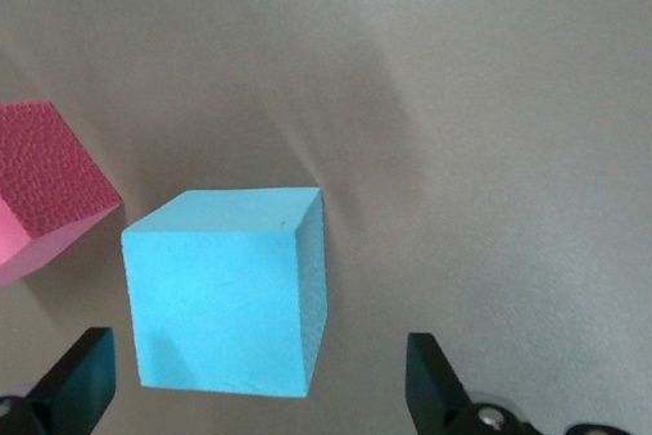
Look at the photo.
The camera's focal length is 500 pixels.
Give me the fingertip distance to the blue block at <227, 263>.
3.3 cm.
